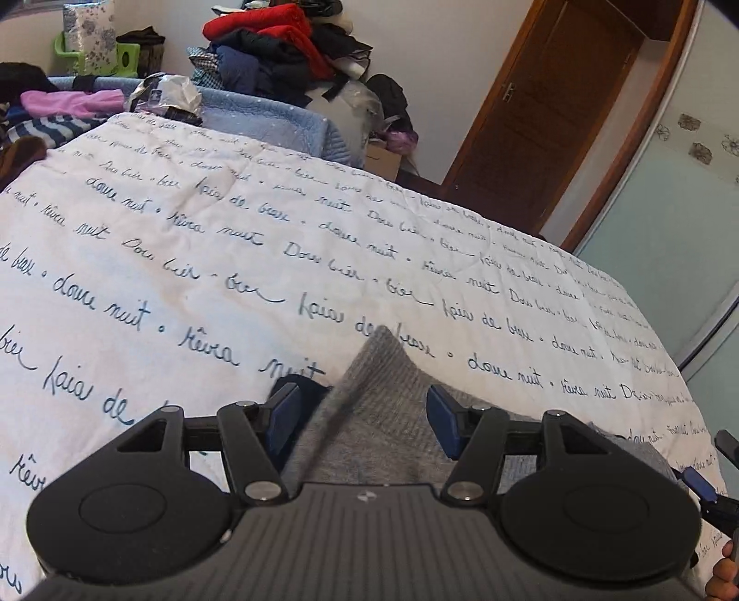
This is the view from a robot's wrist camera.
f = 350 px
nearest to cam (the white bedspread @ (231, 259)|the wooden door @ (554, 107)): The white bedspread.
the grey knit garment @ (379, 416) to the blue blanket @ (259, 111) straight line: 81.5 cm.
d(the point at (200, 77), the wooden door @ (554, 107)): 223.7 cm.
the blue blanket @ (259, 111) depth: 72.9 cm.
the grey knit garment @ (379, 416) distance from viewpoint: 20.2 cm.
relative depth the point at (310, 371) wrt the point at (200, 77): -100.6 cm.
